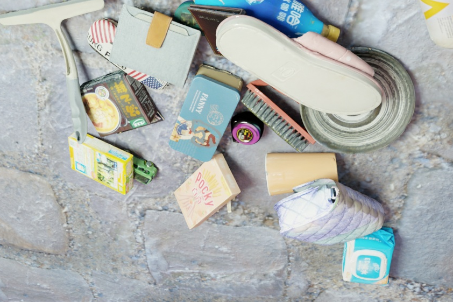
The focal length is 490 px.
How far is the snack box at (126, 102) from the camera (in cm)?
90.5
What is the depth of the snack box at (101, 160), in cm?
97.8
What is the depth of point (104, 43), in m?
0.811
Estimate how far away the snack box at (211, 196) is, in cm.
94.8
